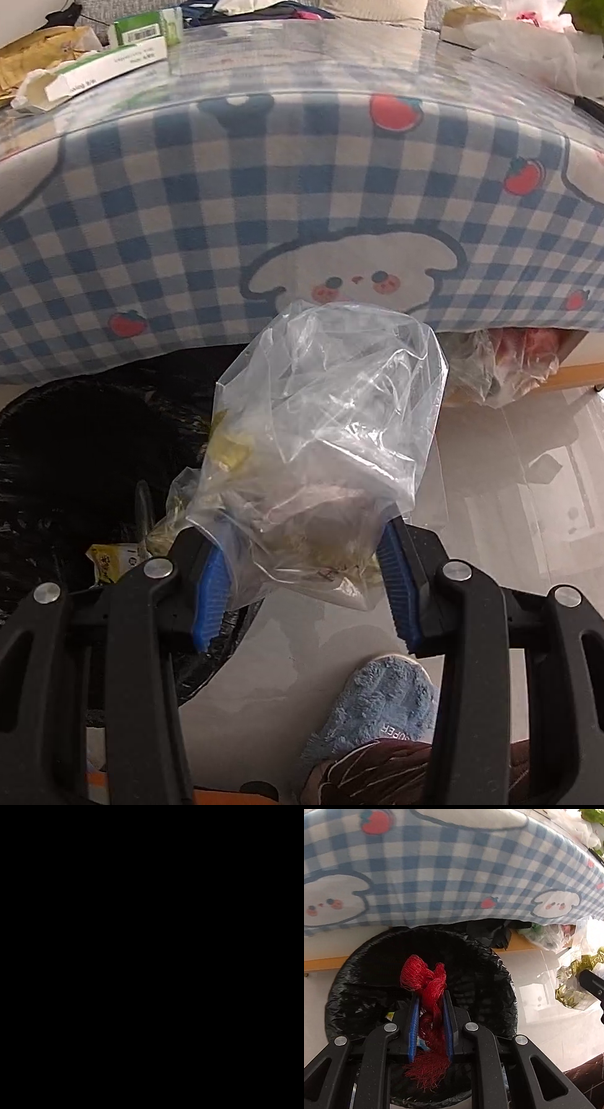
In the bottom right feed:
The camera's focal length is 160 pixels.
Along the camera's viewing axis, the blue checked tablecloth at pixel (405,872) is 0.128 meters out.
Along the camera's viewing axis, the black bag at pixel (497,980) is 0.249 meters out.
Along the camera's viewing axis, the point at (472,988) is 0.308 meters out.
